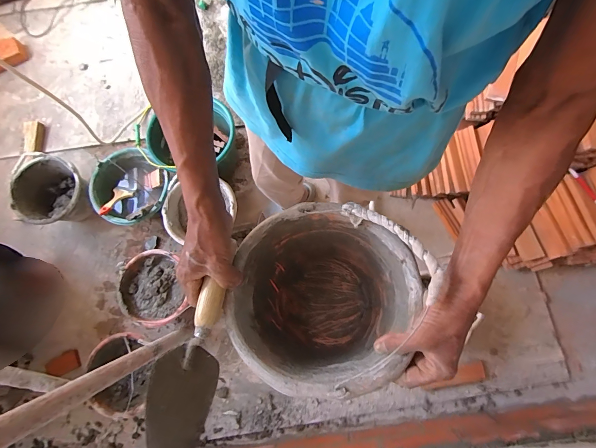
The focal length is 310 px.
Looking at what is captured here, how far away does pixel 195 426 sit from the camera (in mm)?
389

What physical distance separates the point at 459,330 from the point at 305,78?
1.015ft

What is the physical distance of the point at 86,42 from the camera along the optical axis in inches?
55.69

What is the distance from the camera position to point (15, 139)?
4.245ft

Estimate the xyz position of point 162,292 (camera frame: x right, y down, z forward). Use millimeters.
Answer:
(-446, 224, 1008)

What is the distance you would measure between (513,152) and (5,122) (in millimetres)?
1783

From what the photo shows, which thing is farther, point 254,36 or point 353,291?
point 353,291

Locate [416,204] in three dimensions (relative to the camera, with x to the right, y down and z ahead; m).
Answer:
(0.462, -0.075, 1.194)

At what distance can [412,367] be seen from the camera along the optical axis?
14.35 inches

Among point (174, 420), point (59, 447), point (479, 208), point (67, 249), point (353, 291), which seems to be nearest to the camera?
point (479, 208)

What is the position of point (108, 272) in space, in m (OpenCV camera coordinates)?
(-0.705, 0.181, 1.141)

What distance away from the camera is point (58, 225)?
119.0 cm

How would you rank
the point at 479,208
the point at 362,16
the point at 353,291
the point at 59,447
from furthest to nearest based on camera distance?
the point at 59,447 → the point at 353,291 → the point at 479,208 → the point at 362,16

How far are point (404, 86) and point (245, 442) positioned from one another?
116.1 cm

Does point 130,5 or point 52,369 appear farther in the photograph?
point 52,369

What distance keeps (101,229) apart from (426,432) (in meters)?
1.344

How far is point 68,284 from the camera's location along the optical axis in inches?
45.01

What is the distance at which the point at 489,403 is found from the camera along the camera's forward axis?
1013 mm

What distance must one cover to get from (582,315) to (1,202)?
226.0 cm

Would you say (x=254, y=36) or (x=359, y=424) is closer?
(x=254, y=36)

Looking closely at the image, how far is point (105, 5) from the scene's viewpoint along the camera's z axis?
1.489 meters

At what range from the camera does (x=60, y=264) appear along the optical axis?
3.784ft

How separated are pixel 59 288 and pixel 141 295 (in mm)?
376
